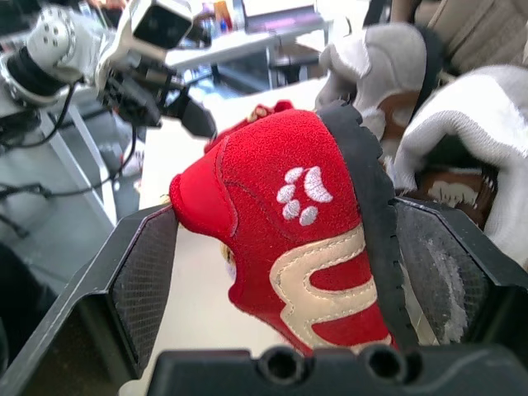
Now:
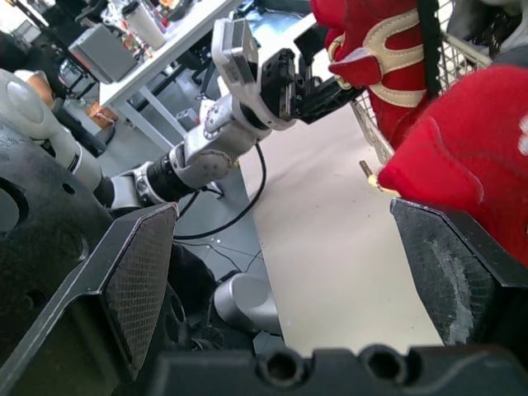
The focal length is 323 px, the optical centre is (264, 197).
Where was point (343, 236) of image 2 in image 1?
[218, 302]
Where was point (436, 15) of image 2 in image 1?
moved
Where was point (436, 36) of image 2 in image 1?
moved
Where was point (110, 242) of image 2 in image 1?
on the gripper
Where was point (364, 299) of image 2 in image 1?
hidden
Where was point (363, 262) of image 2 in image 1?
[229, 332]
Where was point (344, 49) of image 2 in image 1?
moved
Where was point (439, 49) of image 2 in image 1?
moved
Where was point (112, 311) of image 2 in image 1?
on the gripper
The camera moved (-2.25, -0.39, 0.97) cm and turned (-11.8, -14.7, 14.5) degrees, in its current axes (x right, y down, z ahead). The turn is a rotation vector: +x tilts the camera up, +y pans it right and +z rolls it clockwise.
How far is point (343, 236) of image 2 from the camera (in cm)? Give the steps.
Match in image 1: (218, 302)
Lens distortion: small
With the camera's turn undone = (218, 302) rotated by (11.8, 14.7, -14.5) degrees = (319, 230)
Disparity in x = 319 - 343 = -24 px
Pixels from centre = 319 - 264 = 55 px
Depth = (focal length × move right - pixels from centre × move ahead) / disparity = (323 × (-2.25) - 55 × 0.97) / (-24) = (-726.75 - 53.35) / (-24) = -780.1 / (-24) = 32.5 cm
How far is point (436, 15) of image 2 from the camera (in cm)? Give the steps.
Match in image 1: it moved, so can't triangulate
Depth by eye ≈ 17.3 cm
